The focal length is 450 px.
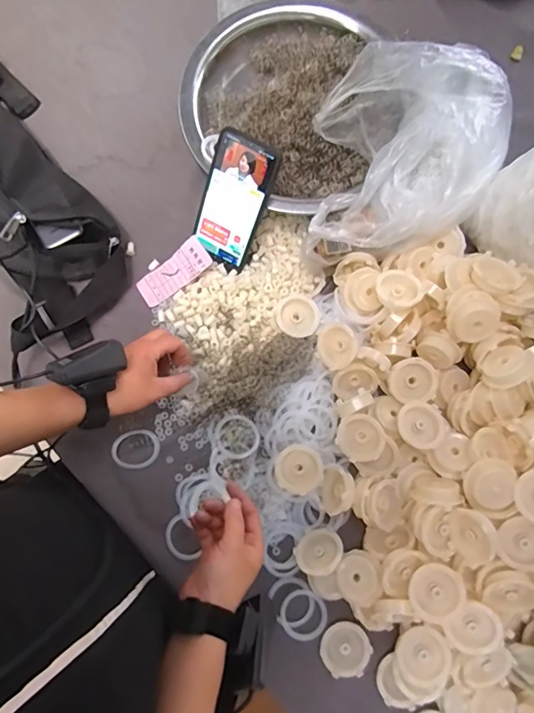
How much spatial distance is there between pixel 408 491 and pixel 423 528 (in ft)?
0.145

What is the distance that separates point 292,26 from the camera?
2.037 feet

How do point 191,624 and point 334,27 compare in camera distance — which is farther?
point 334,27

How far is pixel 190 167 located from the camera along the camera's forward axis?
0.633 meters

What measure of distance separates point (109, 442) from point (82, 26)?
1.974 ft

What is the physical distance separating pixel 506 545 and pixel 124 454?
43.8cm

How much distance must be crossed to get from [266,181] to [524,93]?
458 millimetres

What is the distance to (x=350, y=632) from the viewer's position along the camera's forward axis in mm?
511

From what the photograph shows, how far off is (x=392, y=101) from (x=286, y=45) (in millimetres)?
201

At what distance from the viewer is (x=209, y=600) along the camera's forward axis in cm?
37.9

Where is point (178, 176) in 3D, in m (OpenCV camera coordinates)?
(-0.122, -0.249, 0.629)

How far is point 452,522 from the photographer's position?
18.44 inches

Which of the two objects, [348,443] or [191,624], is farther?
[348,443]

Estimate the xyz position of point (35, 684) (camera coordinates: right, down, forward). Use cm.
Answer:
(-11.5, 16.2, 22.5)

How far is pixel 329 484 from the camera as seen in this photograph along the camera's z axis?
0.536m

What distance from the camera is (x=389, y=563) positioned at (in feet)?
1.530

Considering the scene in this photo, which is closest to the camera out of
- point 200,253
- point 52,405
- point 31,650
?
point 31,650

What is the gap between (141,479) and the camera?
0.559 metres

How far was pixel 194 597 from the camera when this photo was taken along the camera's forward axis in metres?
0.379

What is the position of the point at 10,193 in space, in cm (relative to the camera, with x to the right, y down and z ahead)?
(-30.8, -19.5, 54.5)

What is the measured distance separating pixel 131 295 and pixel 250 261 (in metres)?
0.163

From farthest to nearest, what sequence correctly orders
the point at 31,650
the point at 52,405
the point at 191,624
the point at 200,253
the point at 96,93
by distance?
the point at 96,93
the point at 200,253
the point at 52,405
the point at 191,624
the point at 31,650

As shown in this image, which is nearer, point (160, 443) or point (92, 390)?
point (92, 390)
